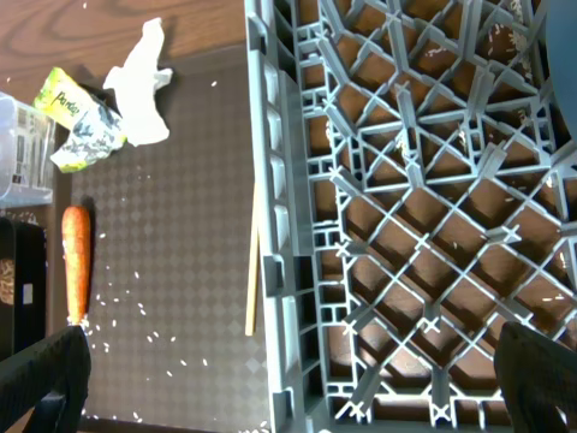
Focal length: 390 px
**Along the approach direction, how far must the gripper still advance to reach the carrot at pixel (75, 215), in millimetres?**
331 millimetres.

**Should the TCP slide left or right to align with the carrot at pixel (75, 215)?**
Left.

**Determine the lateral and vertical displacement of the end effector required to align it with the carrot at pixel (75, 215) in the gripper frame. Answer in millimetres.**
257 millimetres to the left, then 115 millimetres down.

